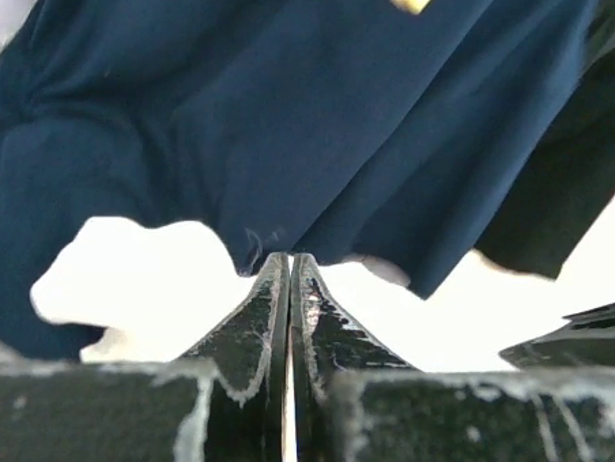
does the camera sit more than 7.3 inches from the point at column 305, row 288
No
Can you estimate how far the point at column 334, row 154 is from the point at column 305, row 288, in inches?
9.3 inches
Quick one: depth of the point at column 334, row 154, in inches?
13.5 inches
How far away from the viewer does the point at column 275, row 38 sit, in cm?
36.6 centimetres
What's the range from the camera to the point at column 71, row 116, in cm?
48.8 centimetres
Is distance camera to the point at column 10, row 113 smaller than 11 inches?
No
